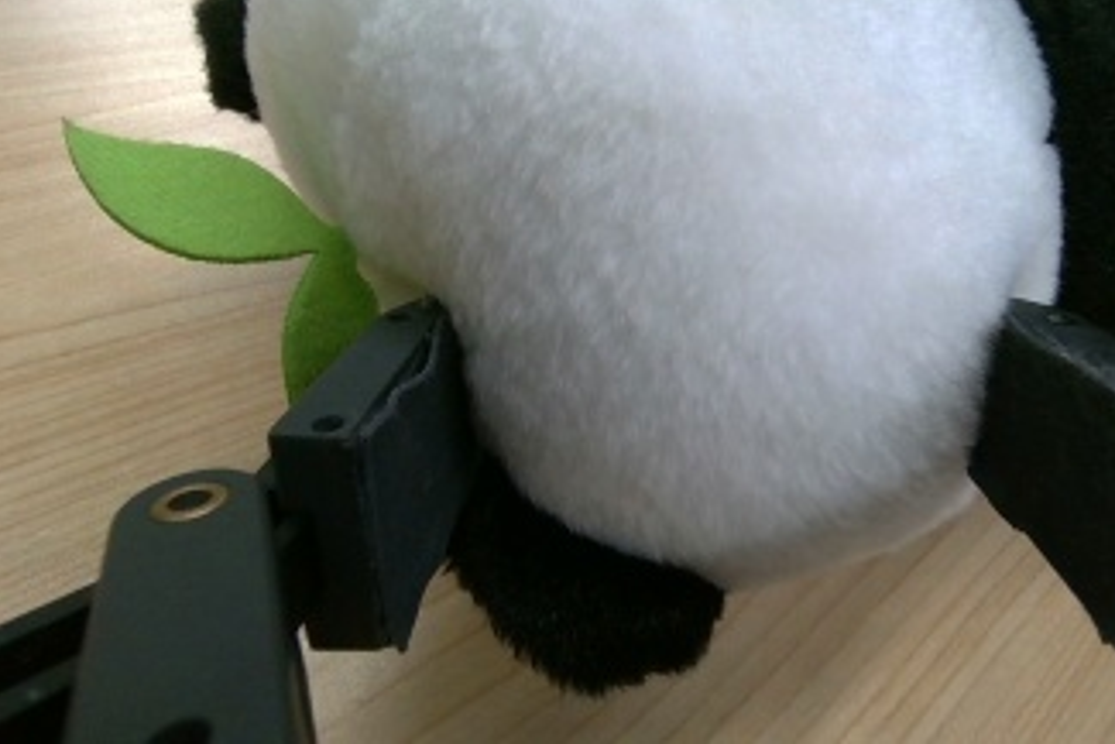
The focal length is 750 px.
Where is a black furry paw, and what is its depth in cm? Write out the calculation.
Location: (602, 615)
Opposite edges: (538, 665), (601, 547)
Apparent size = sqrt((601 - 538)^2 + (665 - 547)^2) = 134 px
Physical size ≈ 1.5 cm
Depth = focal length * physical size / apparent size = 750 * 1.5 / 134 = 8.4 cm
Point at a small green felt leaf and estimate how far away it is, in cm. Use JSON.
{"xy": [334, 300], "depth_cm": 12.8}
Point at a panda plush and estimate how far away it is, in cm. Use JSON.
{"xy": [729, 149], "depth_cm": 7.8}
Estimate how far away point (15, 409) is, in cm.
13.6
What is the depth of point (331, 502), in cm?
6.6
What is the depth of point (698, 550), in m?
0.087
